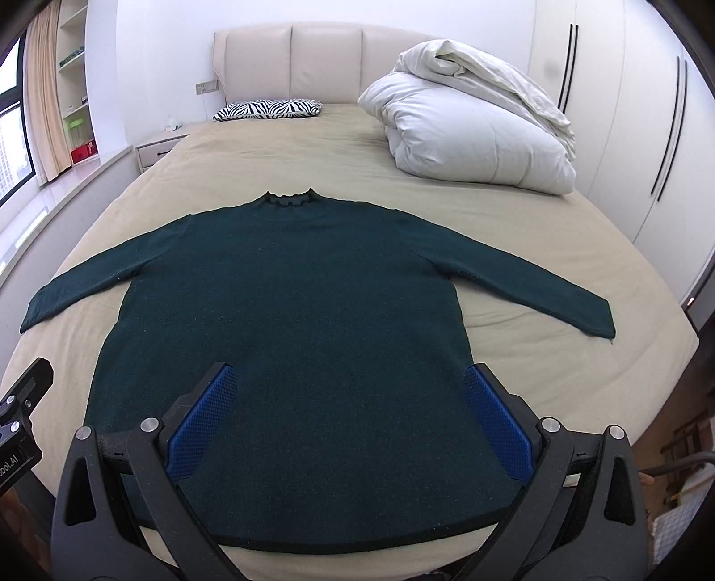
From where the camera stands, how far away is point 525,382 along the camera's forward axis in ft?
0.949

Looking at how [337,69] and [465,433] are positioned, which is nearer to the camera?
[465,433]

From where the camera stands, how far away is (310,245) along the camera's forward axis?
44.3 cm

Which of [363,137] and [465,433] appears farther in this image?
[363,137]

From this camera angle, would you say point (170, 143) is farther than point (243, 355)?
Yes

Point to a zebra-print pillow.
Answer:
[268,109]

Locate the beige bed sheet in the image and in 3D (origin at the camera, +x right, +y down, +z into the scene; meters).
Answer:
(536, 356), at (0.270, 0.100, 0.317)

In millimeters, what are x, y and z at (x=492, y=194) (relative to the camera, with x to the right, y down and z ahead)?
(419, -270, 687)

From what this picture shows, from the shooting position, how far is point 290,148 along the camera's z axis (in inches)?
32.91

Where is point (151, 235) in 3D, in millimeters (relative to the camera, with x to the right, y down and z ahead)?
(-400, -104, 448)

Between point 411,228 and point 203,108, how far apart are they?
207.3 cm

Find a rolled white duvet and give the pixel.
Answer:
[473,129]

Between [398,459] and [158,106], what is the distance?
2.511 meters

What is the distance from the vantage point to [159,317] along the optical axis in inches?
12.53

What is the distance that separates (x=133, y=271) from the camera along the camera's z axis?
1.232 ft

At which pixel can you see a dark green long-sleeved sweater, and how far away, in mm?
(290, 313), 343 mm

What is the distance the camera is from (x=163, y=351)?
0.928 ft

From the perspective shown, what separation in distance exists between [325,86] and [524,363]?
194.1cm

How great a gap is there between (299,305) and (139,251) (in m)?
0.355

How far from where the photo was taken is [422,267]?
0.420 metres

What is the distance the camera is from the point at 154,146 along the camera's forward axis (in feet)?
4.593
